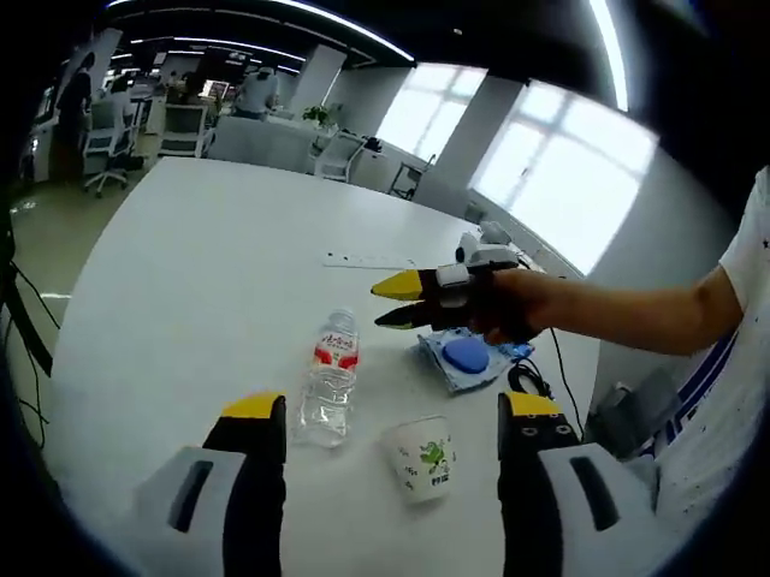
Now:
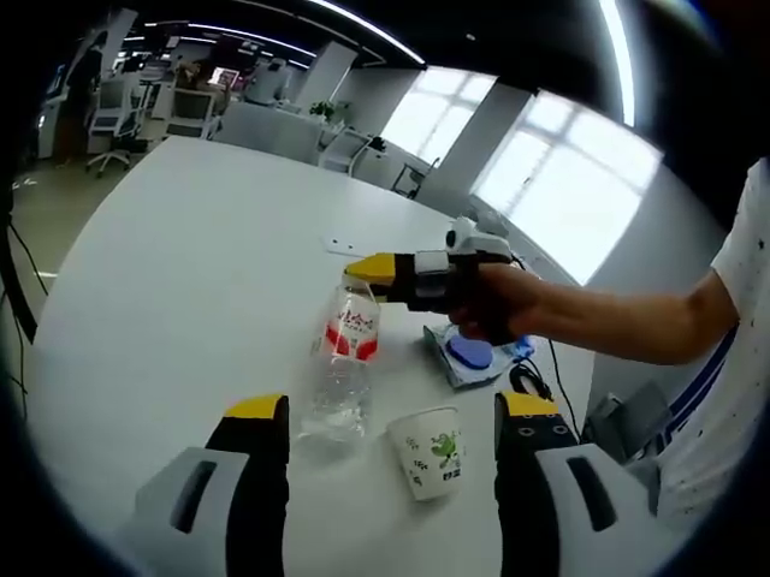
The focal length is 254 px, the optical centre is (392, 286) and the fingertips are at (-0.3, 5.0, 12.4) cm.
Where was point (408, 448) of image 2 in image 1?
[399, 455]
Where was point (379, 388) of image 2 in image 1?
[374, 398]
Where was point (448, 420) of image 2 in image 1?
[437, 428]
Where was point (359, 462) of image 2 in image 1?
[355, 467]
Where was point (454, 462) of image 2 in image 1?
[442, 468]
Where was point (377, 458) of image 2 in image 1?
[371, 463]
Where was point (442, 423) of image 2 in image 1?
[430, 432]
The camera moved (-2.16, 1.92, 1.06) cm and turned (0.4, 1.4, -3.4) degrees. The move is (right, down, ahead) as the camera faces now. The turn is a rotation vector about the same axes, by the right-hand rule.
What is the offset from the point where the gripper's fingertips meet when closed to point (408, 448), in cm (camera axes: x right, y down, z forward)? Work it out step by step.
Same point in image 1: (399, 455)
Lens distortion: too large to triangulate
Depth by eye ≈ 18.7 cm
Right of the camera ≈ 1.4 cm
Down from the camera ≈ 14.1 cm
From the fingertips = (right, down, depth) - fingertips = (1.4, 14.1, 18.7) - (-0.3, 5.0, 12.4) = (1.7, 9.1, 6.3) cm
Between the fingers? no
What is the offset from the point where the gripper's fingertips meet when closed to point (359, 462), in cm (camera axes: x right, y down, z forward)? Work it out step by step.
Same point in image 1: (355, 467)
Lens distortion: too large to triangulate
Depth by eye ≈ 18.7 cm
Right of the camera ≈ -3.0 cm
Down from the camera ≈ 15.9 cm
From the fingertips = (right, down, depth) - fingertips = (-3.0, 15.9, 18.7) - (-0.3, 5.0, 12.4) = (-2.7, 10.9, 6.3) cm
Between the fingers? no
